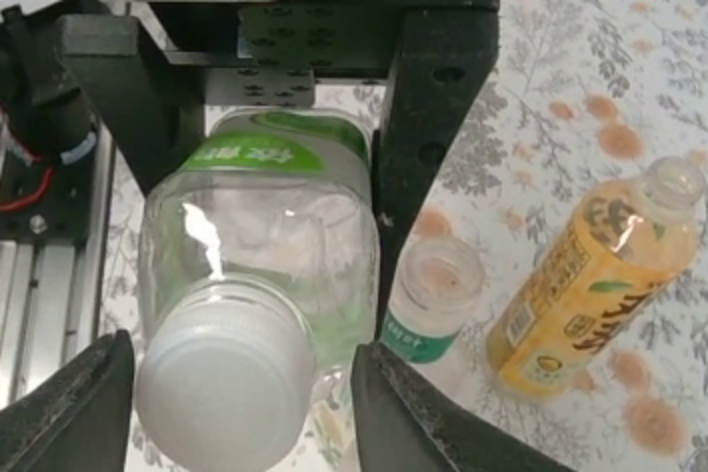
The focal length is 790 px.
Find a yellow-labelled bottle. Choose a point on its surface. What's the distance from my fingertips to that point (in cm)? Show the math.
Where the fingertips would meet: at (240, 356), depth: about 14.9 cm
Yellow-labelled bottle: at (631, 239), depth: about 39.3 cm
Ahead = object depth - fingertip depth = 39.3 - 14.9 = 24.4 cm
Right of the fingertips: about 19.3 cm
Down from the fingertips: about -2.7 cm
Distance = sqrt(ahead^2 + right^2 + down^2) = sqrt(24.4^2 + 19.3^2 + (-2.7)^2) = 31.2 cm
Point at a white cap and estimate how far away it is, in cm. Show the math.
Location: (227, 369)
Opposite edges: (145, 359), (308, 400)
Apparent span = sqrt((308 - 145)^2 + (400 - 359)^2) = 168 px
Actual span: about 3.1 cm
Distance = focal length * actual span / apparent span = 790 * 3.1 / 168 = 14.6 cm
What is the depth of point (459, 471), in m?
0.084
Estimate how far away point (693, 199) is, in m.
0.375
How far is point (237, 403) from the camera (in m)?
0.144
